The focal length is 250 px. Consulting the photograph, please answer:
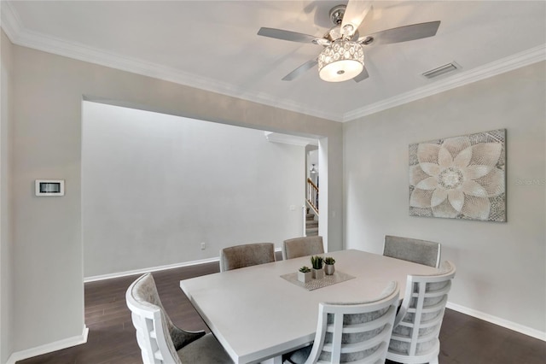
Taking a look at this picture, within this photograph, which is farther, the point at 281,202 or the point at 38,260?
the point at 281,202

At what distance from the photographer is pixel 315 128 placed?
4074 millimetres

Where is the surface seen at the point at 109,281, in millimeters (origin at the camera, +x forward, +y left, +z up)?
(3959, 2607, -1586)

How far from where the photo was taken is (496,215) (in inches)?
104

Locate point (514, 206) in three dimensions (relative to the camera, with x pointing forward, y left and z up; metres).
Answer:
(2.57, -2.49, -0.25)

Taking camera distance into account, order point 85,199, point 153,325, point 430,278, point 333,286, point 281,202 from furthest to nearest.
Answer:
point 281,202, point 85,199, point 333,286, point 430,278, point 153,325

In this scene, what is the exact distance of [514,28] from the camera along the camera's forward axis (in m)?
2.09

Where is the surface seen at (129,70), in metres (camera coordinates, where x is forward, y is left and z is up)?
(2.59, 1.50, 1.16)

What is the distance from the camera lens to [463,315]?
112 inches

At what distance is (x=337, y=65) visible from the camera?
1.77 meters

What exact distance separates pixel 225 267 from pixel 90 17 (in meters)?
2.29

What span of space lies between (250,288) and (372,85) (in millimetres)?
2879

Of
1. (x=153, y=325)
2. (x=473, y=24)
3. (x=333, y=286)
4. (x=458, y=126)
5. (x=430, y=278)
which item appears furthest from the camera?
(x=458, y=126)

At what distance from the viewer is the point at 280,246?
241 inches

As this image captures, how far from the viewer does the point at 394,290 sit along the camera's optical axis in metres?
1.24

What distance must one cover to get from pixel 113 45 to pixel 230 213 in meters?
3.65

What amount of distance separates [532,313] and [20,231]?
15.8ft

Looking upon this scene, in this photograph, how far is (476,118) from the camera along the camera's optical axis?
2.87m

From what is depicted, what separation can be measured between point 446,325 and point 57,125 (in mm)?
4355

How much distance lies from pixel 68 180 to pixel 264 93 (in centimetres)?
242

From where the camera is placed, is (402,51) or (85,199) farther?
(85,199)

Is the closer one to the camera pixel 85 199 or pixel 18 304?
pixel 18 304

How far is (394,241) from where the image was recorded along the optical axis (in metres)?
2.72
